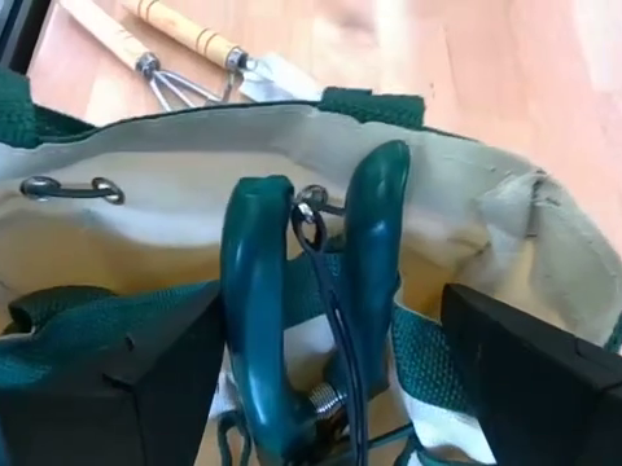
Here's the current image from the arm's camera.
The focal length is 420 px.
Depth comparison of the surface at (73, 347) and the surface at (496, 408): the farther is the surface at (73, 347).
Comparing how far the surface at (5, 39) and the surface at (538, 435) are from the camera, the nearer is the surface at (538, 435).
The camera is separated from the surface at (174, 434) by 3 inches.
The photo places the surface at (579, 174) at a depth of 10 inches.
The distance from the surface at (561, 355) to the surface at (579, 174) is 9 inches.
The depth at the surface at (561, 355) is 3 inches.
